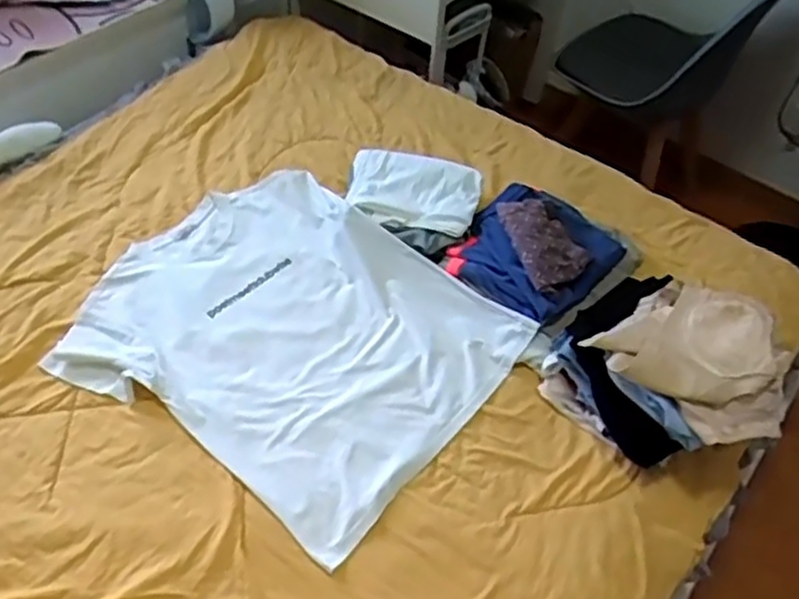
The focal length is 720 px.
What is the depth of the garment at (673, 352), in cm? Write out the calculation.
Opposite edges: (624, 319), (780, 435)
Actual size ≈ 29.3 cm
Apparent size = √((780 - 624)² + (435 - 319)²) = 194 px
Depth = focal length · actual size / apparent size = 720 · 29.3 / 194 = 108.7 cm
